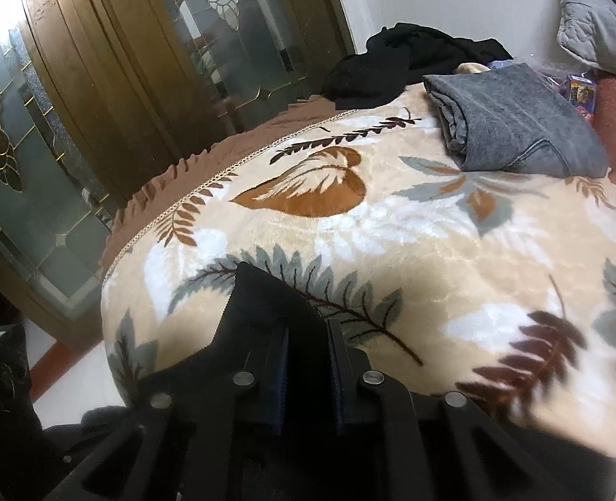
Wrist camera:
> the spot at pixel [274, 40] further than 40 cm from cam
Yep
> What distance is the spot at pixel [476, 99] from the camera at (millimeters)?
261 mm
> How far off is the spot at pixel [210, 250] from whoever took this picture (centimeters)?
27.6 cm
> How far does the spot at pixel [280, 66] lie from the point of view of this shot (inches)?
30.3 in
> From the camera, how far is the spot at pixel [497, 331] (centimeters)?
14.8 cm
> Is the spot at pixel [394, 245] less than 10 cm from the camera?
Nope
